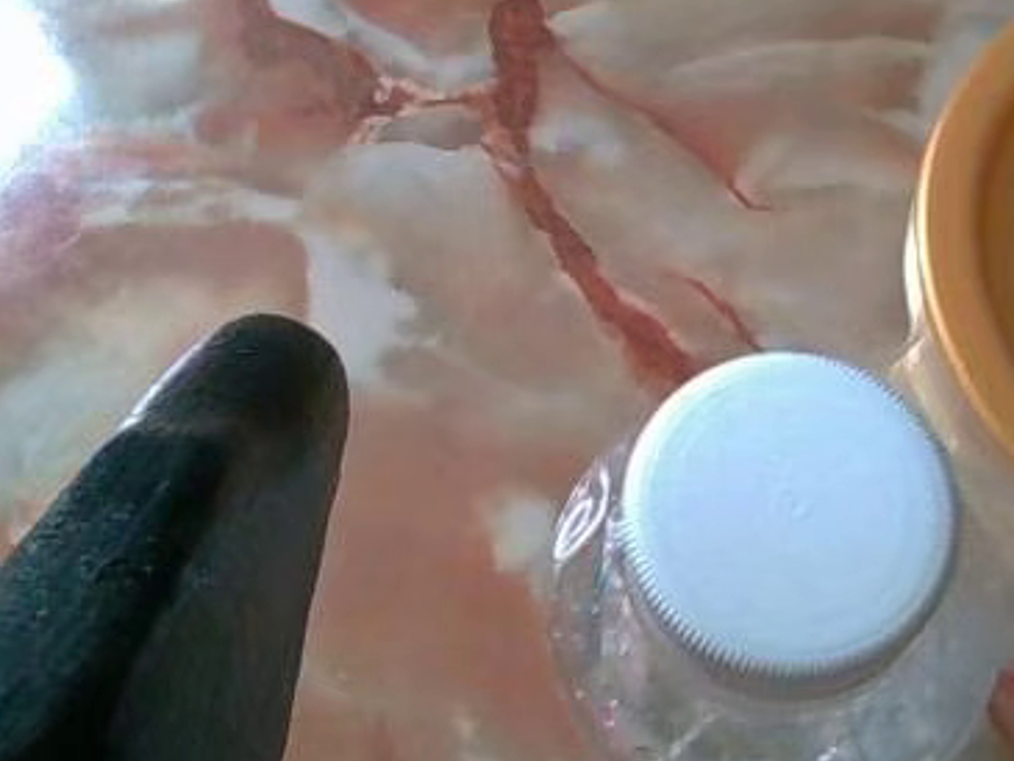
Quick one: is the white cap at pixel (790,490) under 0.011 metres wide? no
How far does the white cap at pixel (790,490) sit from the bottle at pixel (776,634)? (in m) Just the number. 0.012
